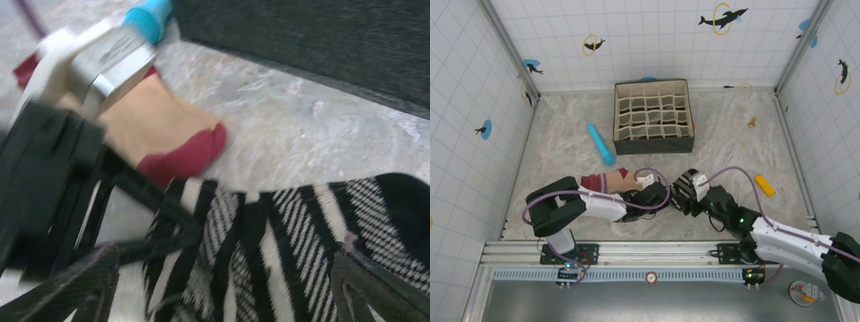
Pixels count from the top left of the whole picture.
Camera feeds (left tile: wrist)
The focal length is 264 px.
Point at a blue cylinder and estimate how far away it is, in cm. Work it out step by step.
Location: (149, 11)
Edge pixels: (128, 10), (165, 23)
Span in pixels = √((165 − 128)² + (23 − 10)²) = 39 px
Real span ≈ 4.8 cm
Depth = focal length × real span ÷ span in pixels = 264 × 4.8 ÷ 39 = 32.5 cm
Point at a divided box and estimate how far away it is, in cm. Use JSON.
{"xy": [302, 41], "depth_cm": 24.5}
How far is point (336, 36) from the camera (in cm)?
22.2
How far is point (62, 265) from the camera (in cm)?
10.3
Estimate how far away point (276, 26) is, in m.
0.251
